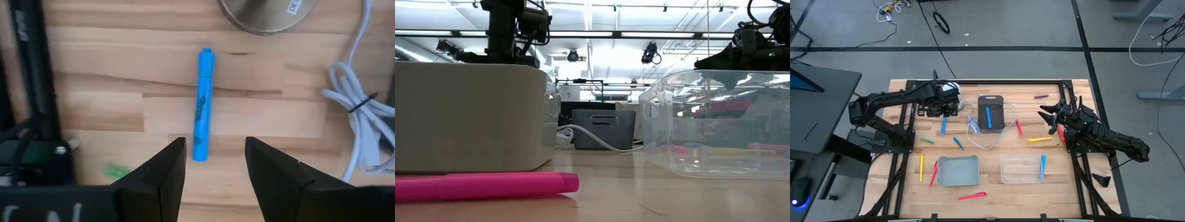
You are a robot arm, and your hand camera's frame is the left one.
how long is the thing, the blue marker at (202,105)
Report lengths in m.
Maybe 0.122 m.

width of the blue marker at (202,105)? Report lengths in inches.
I'd say 0.6 in.

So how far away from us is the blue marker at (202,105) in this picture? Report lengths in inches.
Looks like 8.2 in.

